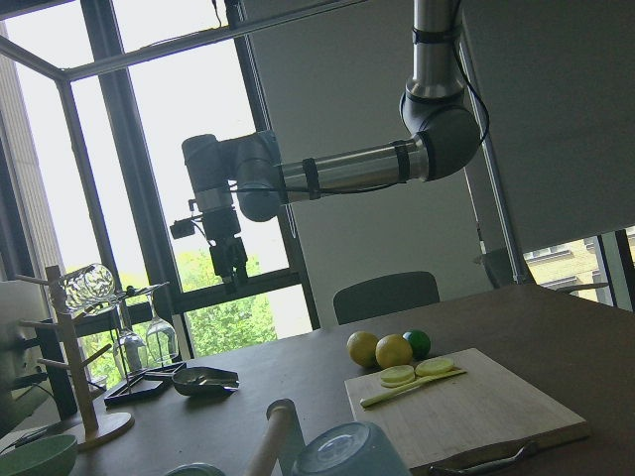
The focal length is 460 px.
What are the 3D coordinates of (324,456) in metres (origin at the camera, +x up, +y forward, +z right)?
(-0.116, 0.247, 0.004)

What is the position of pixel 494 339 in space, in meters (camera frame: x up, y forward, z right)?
(-0.188, 0.877, 0.336)

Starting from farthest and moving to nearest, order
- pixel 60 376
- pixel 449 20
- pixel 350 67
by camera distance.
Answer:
1. pixel 350 67
2. pixel 60 376
3. pixel 449 20

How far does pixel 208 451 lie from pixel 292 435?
471 millimetres

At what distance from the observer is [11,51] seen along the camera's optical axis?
118.8 cm

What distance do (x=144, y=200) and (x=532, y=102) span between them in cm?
233.3

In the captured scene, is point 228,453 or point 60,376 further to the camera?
point 60,376

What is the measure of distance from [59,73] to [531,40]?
228.2 cm

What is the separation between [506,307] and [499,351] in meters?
0.304

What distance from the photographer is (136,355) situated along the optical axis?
1.220 meters

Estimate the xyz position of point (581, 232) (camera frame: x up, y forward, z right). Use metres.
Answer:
(0.044, 2.481, 1.421)

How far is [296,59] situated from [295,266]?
1187mm

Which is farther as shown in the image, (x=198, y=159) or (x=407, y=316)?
(x=407, y=316)

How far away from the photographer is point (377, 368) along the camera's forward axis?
875 mm

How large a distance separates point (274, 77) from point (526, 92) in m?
1.361

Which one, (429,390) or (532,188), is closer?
(429,390)

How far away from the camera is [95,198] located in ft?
4.621

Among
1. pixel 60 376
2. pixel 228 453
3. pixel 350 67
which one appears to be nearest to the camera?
pixel 228 453

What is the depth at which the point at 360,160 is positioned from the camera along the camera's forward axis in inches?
33.49

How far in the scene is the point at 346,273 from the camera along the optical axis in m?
2.553

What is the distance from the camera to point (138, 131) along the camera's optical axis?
9.611 ft

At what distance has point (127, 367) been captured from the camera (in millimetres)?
1206

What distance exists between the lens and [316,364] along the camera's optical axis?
1010mm
